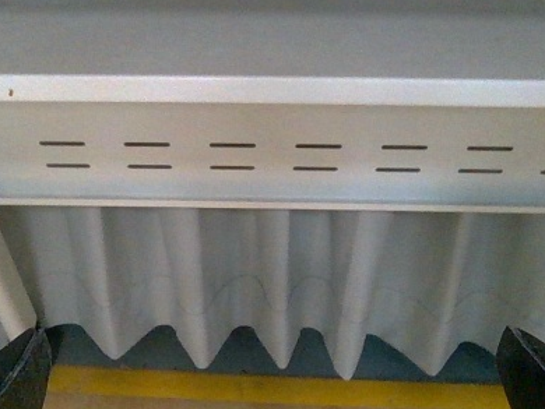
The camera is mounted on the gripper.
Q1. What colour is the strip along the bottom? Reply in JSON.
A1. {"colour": "yellow"}

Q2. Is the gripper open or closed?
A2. The gripper is open.

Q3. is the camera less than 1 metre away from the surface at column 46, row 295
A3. yes

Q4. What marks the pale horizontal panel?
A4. two rows of short dark slots

